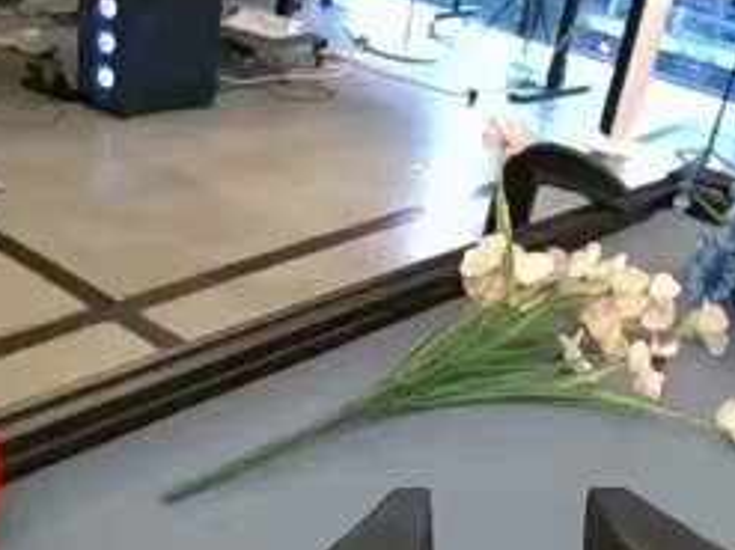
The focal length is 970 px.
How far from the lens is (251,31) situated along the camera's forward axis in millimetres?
4226

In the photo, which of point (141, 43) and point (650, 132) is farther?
point (650, 132)

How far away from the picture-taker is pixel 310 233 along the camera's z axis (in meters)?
2.798

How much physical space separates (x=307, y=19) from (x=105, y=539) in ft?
15.701

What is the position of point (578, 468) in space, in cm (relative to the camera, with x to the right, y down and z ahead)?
(9.4, 8.6, 41.9)

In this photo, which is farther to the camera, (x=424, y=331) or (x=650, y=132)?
(x=650, y=132)

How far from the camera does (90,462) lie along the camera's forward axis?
373 mm

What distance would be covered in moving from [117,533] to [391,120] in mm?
3689

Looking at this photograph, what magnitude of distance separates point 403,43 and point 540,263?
4.608 meters

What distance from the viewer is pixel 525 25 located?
4988 millimetres

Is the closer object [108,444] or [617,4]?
[108,444]

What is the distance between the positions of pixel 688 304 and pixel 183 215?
229.2 cm

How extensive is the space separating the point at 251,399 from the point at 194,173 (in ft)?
8.908

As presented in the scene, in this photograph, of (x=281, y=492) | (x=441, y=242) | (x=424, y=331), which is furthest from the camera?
(x=441, y=242)

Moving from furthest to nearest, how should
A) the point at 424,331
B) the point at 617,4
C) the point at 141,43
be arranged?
the point at 617,4
the point at 141,43
the point at 424,331

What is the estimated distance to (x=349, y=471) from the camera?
1.287 ft

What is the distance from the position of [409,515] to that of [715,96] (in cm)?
465.4

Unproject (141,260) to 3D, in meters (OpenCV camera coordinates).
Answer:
(-0.561, -0.031, 2.460)

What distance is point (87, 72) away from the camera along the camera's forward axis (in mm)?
3473

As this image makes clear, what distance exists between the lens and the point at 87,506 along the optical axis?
0.349m

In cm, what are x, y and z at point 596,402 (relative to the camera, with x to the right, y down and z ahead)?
(11.5, 6.4, 47.4)

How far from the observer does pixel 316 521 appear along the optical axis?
1.178ft

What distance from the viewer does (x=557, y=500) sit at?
39.3cm
